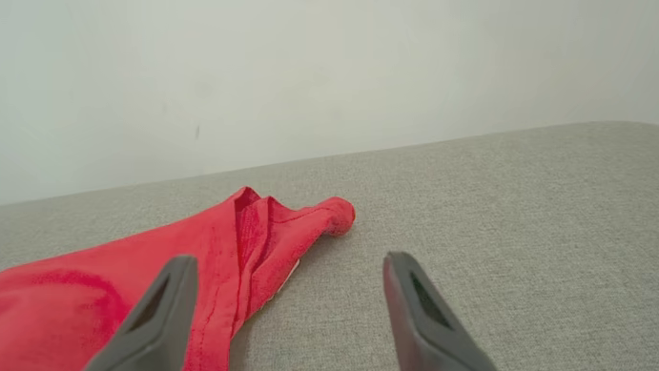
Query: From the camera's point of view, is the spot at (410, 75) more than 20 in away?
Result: yes
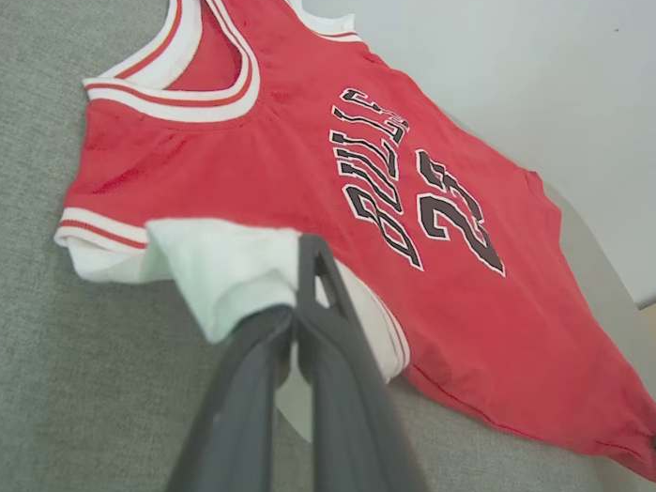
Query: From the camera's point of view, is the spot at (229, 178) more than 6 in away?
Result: yes
